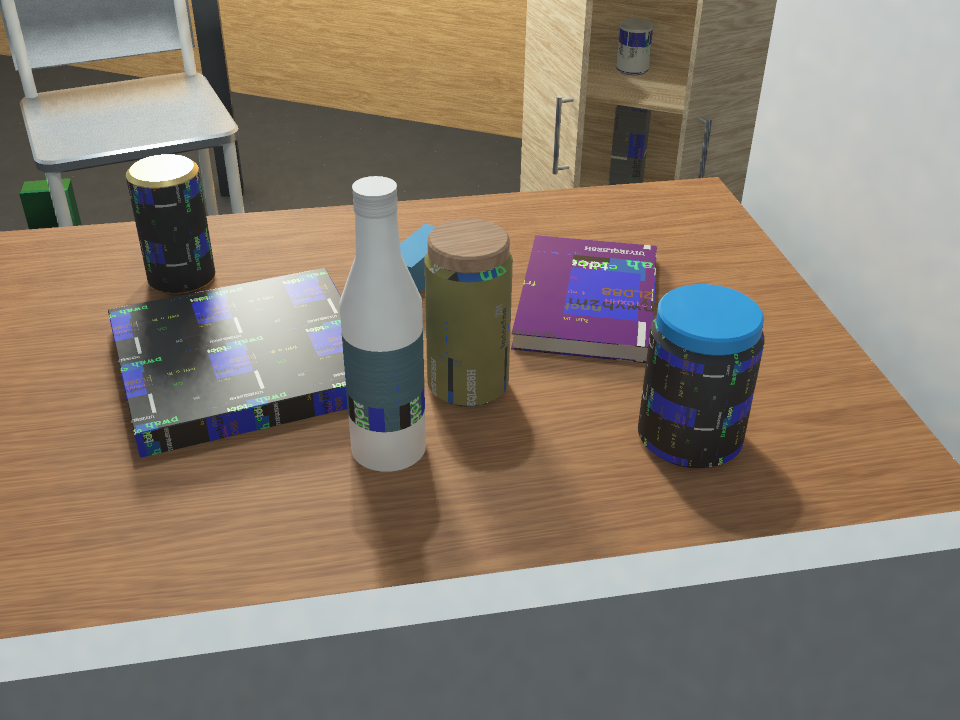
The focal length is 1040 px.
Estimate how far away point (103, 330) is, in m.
0.96
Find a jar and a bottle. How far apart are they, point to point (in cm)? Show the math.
Jar: pixel (700, 375), depth ≈ 75.9 cm
Bottle: pixel (382, 337), depth ≈ 73.7 cm
Gap in the image plane ≈ 23.2 cm
Depth gap = 75.9 - 73.7 = 2.2 cm
Distance = sqrt(gap in the image plane^2 + depth gap^2) = sqrt(23.2^2 + 2.2^2) = 23.3 cm
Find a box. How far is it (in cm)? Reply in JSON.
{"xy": [230, 360], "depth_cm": 88.6}
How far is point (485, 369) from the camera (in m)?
0.85
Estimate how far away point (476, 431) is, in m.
0.85
